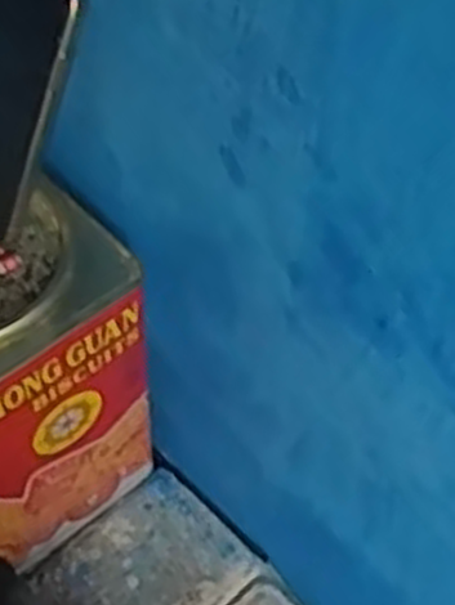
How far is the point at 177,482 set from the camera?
73.6cm

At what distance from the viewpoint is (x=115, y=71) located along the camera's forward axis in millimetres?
468

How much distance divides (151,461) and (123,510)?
0.132ft

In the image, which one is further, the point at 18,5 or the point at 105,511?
the point at 105,511

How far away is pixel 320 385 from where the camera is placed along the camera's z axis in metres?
0.510

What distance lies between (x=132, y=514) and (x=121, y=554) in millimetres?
30

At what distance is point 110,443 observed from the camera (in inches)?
25.56

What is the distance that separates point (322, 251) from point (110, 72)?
0.130 metres

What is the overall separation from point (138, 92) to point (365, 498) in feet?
0.791

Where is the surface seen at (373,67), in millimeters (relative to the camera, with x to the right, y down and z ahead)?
(49, -79, 351)

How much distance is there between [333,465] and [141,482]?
220mm

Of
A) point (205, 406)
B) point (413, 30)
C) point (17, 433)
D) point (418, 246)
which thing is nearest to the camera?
point (413, 30)

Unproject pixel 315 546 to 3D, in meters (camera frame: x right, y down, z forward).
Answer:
(0.052, 0.146, 0.621)

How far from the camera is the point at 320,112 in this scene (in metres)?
0.388

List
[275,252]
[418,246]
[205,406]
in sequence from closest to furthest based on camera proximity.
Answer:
[418,246]
[275,252]
[205,406]

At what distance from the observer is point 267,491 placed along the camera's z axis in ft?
2.087

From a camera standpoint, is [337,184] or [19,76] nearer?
[337,184]

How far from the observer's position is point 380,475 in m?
0.522

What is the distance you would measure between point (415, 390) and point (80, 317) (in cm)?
18.4

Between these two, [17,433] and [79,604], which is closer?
[17,433]

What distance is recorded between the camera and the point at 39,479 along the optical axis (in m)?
0.613

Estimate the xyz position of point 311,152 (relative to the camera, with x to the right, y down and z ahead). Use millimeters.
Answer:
(32, -58, 405)

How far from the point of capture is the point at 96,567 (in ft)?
2.284
